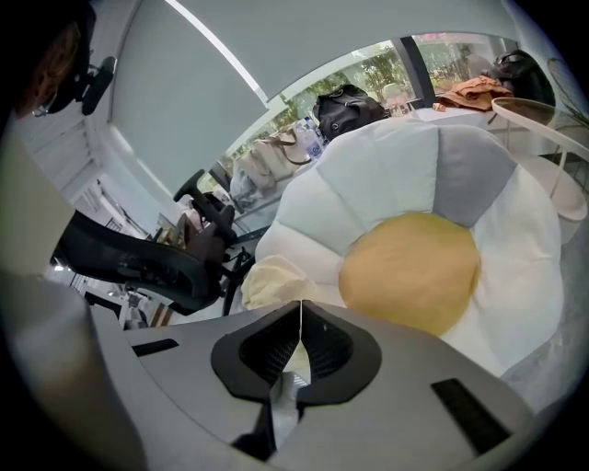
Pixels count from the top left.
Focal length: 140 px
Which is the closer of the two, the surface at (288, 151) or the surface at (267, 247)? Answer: the surface at (267, 247)
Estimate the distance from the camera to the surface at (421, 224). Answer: approximately 33.6 centimetres
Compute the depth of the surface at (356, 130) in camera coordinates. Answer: approximately 44.6 centimetres
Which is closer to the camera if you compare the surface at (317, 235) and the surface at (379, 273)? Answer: the surface at (379, 273)
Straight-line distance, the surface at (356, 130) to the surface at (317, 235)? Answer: approximately 44.3 centimetres
